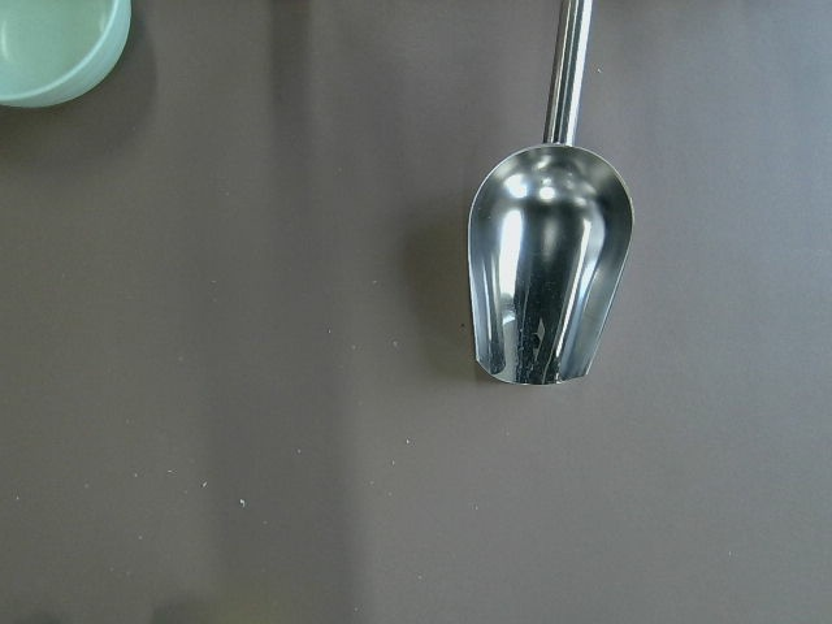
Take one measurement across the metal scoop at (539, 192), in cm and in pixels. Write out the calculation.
Actual size: about 8.6 cm
Opposite edges: (477, 192), (627, 192)
Size in pixels = 627 - 477 = 150 px
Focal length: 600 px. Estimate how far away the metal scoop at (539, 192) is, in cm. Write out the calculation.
Depth = focal length * actual size / size in pixels = 600 * 8.6 / 150 = 34.4 cm
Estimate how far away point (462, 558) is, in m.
0.385
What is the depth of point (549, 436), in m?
0.387
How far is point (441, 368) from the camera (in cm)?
39.0
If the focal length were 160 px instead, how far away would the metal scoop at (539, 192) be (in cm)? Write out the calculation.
Depth = focal length * actual size / size in pixels = 160 * 8.6 / 150 = 9.2 cm
